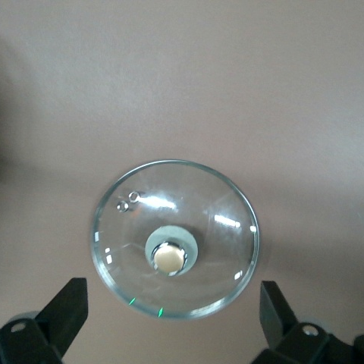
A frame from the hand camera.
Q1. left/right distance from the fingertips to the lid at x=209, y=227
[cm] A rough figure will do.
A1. Right 3 cm

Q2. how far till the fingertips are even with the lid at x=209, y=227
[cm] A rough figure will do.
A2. Approx. 26 cm

